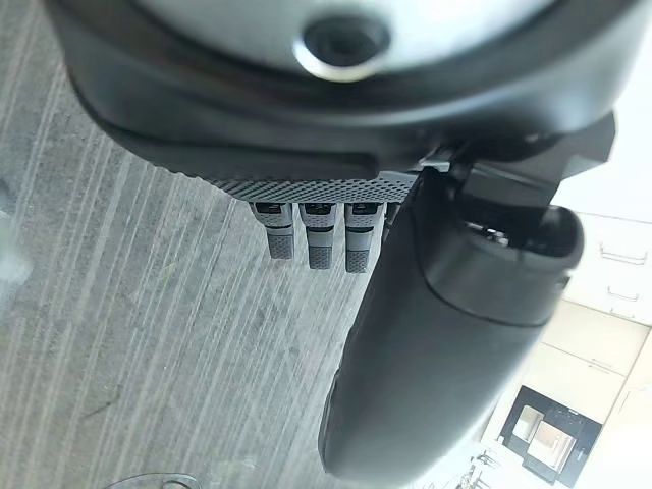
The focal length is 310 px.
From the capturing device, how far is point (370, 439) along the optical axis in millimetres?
87

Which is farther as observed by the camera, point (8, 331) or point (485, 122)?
point (8, 331)

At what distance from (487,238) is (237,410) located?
918mm

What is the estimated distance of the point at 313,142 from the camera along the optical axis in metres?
0.067

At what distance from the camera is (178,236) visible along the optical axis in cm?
57.2

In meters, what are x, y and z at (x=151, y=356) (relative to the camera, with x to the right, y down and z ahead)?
(-0.372, 0.196, 0.610)

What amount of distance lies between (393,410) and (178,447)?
2.835 feet

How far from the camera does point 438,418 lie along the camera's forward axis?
79mm

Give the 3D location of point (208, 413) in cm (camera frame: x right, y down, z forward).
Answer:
(-32.4, 38.4, 75.9)

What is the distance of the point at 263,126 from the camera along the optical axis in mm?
64

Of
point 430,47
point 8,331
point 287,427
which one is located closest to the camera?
point 430,47

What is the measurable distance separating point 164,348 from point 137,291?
0.143m

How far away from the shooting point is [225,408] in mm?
794

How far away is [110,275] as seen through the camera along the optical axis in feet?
1.689

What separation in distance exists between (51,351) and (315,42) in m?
0.659

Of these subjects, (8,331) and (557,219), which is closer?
(557,219)

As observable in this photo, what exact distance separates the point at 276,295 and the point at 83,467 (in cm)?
48.8

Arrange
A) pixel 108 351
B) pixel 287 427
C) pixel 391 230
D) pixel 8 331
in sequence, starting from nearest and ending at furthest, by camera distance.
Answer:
pixel 391 230 < pixel 8 331 < pixel 108 351 < pixel 287 427

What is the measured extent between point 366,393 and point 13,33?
22.85 inches

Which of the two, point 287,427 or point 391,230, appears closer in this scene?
point 391,230

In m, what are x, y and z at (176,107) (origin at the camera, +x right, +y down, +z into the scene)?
(-0.033, -0.030, 0.062)

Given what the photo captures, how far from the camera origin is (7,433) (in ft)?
1.565

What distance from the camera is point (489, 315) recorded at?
6.7 centimetres
